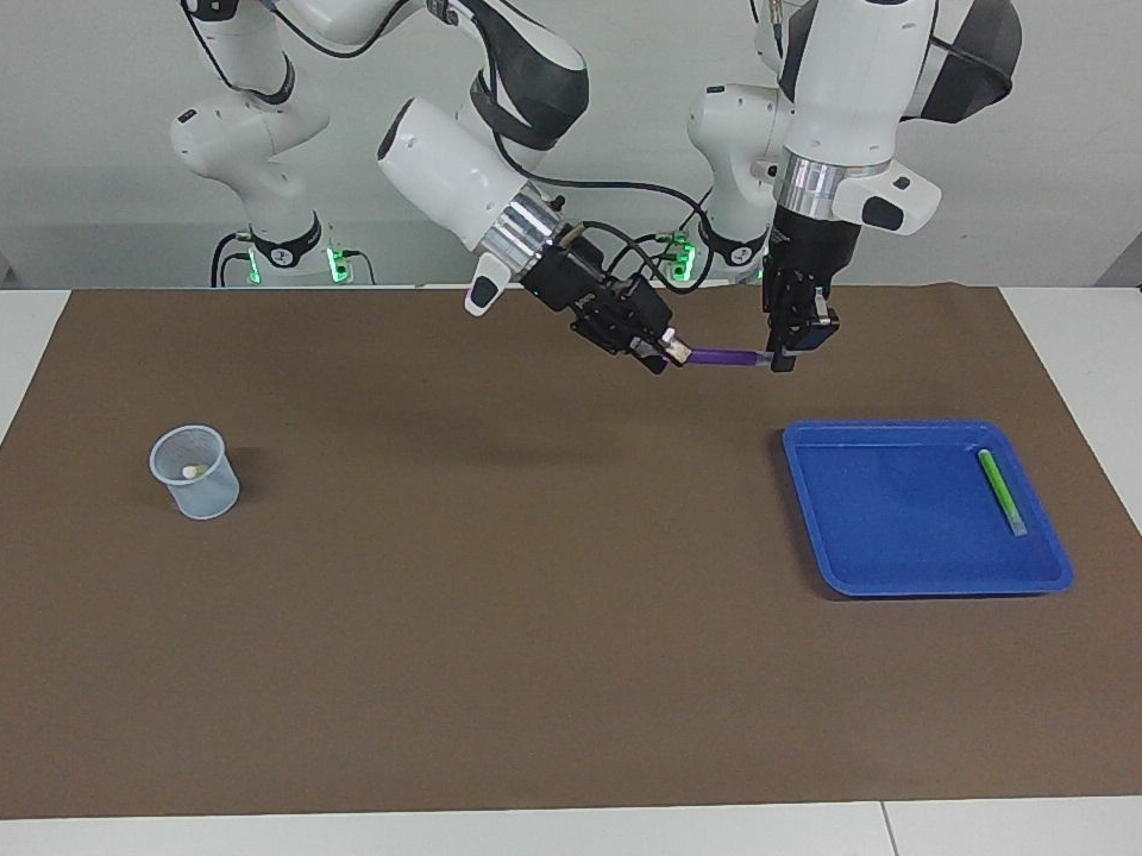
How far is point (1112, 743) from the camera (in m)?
0.838
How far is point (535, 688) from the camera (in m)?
0.860
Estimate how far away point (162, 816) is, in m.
0.772
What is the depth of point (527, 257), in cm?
67.5
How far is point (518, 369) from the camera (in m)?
1.141
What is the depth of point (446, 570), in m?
0.944
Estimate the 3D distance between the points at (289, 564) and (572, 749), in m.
0.421
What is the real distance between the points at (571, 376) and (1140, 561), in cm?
80.5
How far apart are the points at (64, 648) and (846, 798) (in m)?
0.913
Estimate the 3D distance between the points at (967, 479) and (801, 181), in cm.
65.1
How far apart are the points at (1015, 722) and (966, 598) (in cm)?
14.9
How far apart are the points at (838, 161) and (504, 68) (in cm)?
30.0
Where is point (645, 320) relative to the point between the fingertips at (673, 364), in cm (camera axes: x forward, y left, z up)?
-6.5, 4.0, 3.5
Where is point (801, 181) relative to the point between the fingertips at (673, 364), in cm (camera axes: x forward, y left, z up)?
-14.3, -7.4, 13.8
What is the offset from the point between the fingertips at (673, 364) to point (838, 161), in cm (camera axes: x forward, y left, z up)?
-16.2, -9.6, 14.8
